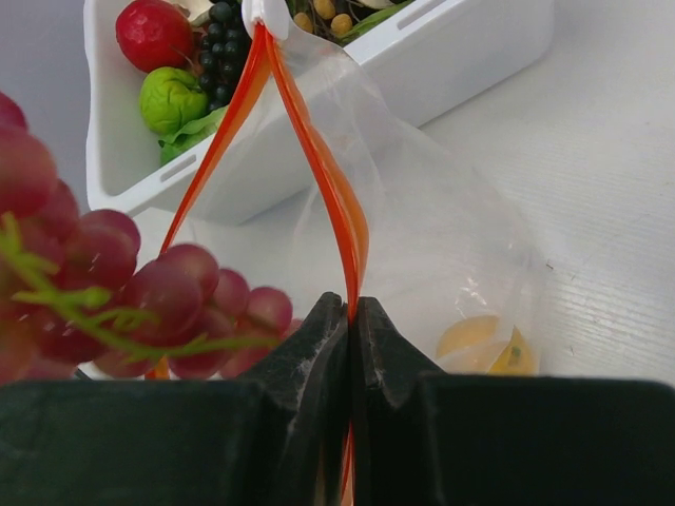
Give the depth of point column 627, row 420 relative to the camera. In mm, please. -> Approx. 32 mm
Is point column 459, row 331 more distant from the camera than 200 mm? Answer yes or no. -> Yes
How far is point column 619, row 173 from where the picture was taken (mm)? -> Approx. 325 mm
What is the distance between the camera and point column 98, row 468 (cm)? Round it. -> Approx. 3 cm
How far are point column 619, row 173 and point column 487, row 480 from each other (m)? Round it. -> Approx. 0.36 m
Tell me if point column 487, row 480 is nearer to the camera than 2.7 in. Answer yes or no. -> Yes
